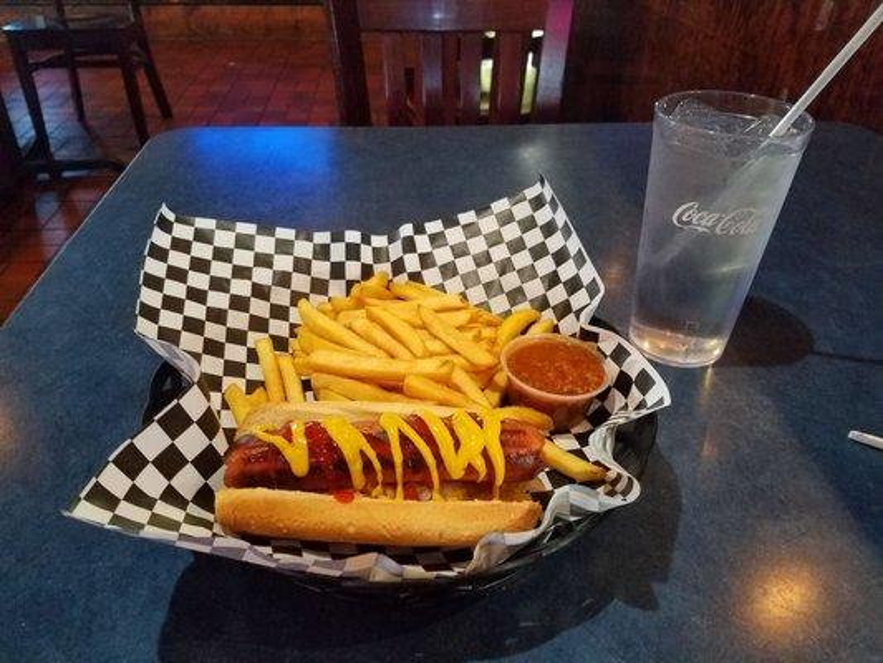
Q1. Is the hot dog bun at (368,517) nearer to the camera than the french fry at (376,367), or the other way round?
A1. the hot dog bun

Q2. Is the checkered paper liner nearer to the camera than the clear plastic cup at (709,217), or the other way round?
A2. the clear plastic cup

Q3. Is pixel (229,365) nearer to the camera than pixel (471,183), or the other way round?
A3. pixel (229,365)

